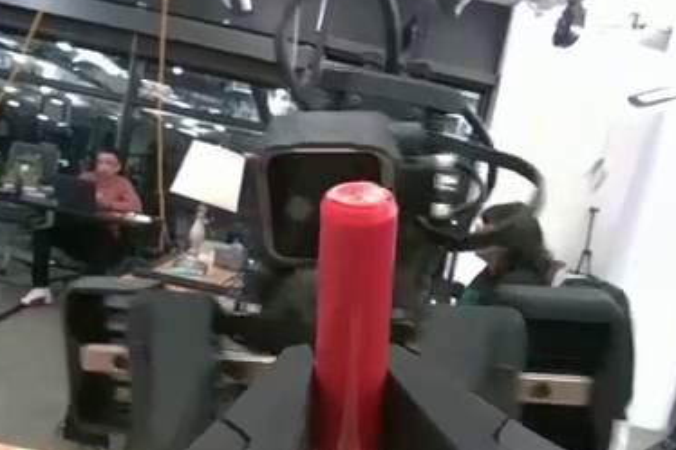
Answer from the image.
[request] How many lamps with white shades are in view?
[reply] One
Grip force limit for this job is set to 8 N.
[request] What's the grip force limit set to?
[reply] 8 N
[request] What is the separation between the fingertips and the spot at (356, 304), in inches? Answer in JSON.
[reply] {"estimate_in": 1}
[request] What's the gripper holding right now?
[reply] A red cylindrical object
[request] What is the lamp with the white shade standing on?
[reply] The lamp is standing on a wooden table.
